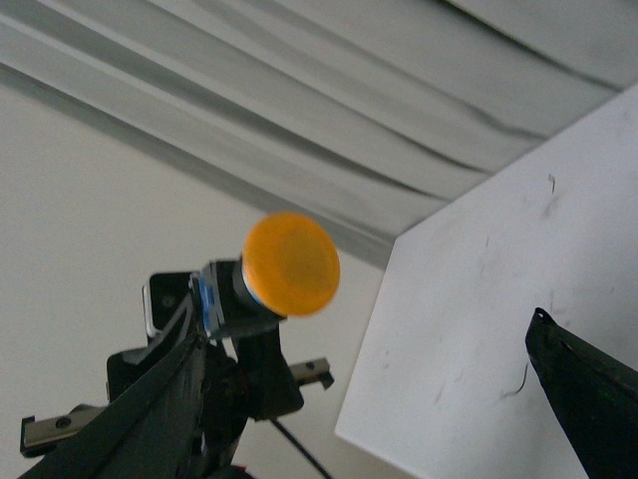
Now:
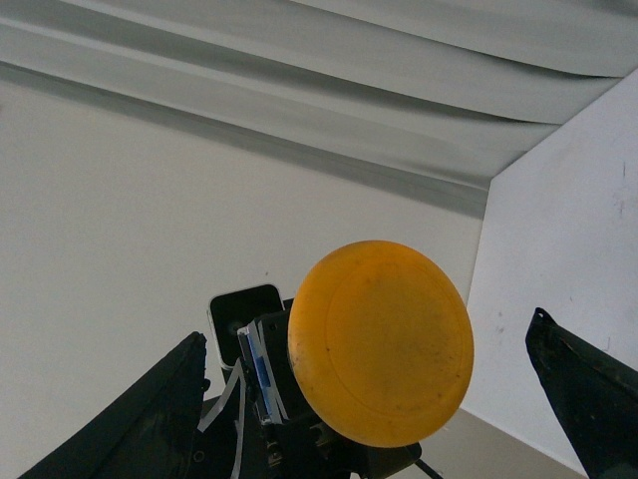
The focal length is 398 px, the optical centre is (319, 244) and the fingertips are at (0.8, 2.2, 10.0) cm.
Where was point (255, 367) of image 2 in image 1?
[202, 298]
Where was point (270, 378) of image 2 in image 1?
[215, 298]
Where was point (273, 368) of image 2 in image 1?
[220, 291]
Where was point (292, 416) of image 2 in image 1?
[227, 320]
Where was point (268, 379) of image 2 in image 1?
[213, 300]
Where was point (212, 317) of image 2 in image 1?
[150, 291]
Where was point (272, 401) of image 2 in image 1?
[212, 316]
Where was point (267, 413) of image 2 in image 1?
[204, 329]
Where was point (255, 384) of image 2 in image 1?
[199, 310]
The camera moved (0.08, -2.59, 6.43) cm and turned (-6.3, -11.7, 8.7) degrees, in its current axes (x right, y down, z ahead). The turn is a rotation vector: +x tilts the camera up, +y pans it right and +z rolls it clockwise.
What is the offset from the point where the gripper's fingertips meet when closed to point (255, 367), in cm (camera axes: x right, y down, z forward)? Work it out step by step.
Same point in image 1: (202, 298)
Lens distortion: small
Corrected for the turn = (202, 298) rotated by (6.3, 11.7, -8.7) degrees = (293, 263)
Disparity in y = 263 - 367 = -104 px
Pixels from centre = 263 - 244 = 19 px
Depth = (focal length × move down - pixels from centre × move ahead) / disparity = (398 × (-2.59) - 19 × 6.43) / (-104) = (-1030.82 - 122.17) / (-104) = -1152.99 / (-104) = 11.1 cm
Right of the camera = (x - centre x) × depth / focal length = (255 - 319) × 11.1 / 398 = -1.8 cm
Down from the camera = (y - centre y) × depth / focal length = (367 - 244) × 11.1 / 398 = 3.4 cm
Offset = (right, down, depth) - fingertips = (-1.8, 3.4, 11.1) - (0.8, 2.2, 10.0) = (-2.6, 1.2, 1.1) cm
If I closed now, would that point be between the fingertips? maybe
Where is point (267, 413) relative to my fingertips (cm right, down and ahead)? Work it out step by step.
Same point in image 1: (204, 329)
Lens distortion: small
Corrected for the turn = (204, 329) rotated by (6.3, 11.7, -8.7) degrees = (299, 292)
Disparity in y = 292 - 413 = -121 px
Pixels from centre = 292 - 244 = 48 px
Depth = (focal length × move down - pixels from centre × move ahead) / disparity = (398 × (-2.59) - 48 × 6.43) / (-121) = (-1030.82 - 308.64) / (-121) = -1339.46 / (-121) = 11.1 cm
Right of the camera = (x - centre x) × depth / focal length = (267 - 319) × 11.1 / 398 = -1.5 cm
Down from the camera = (y - centre y) × depth / focal length = (413 - 244) × 11.1 / 398 = 4.7 cm
Offset = (right, down, depth) - fingertips = (-1.5, 4.7, 11.1) - (0.8, 2.2, 10.0) = (-2.3, 2.5, 1.1) cm
If I closed now, would that point be between the fingertips? no
